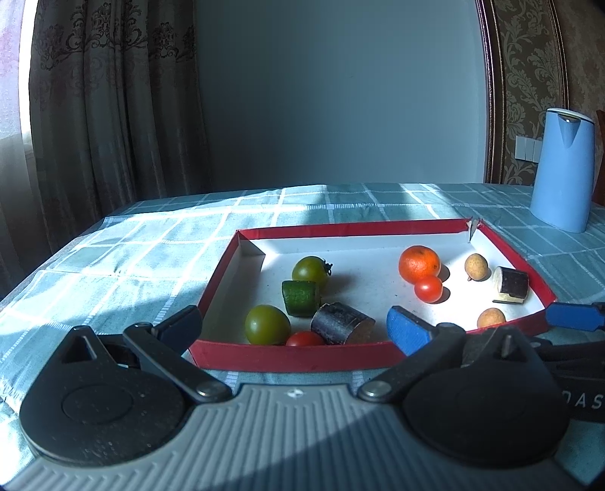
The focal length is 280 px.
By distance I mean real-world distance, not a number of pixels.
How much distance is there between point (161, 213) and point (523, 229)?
0.68 metres

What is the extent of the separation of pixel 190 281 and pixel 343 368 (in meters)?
0.20

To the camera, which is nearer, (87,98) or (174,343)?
(174,343)

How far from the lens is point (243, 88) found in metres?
1.10

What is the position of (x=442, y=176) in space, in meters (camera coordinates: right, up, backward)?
(0.599, 0.257, -1.021)

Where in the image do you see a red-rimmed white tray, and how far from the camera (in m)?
(294, 355), 0.172 m

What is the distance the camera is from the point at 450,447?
1.45 inches

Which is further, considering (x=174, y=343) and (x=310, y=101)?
(x=310, y=101)

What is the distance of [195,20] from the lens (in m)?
0.99

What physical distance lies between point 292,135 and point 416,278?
1.01 meters

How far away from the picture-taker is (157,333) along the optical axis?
0.09m

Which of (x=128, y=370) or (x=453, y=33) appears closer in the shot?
(x=128, y=370)

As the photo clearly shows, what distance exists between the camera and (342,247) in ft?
1.12

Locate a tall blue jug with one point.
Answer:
[563, 169]

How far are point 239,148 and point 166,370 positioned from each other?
126.3 cm

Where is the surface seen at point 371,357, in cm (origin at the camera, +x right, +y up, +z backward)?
(5.1, -7.9, -17.2)

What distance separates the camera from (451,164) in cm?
98.3

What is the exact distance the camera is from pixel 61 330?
0.22 meters

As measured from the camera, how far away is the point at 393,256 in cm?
32.2
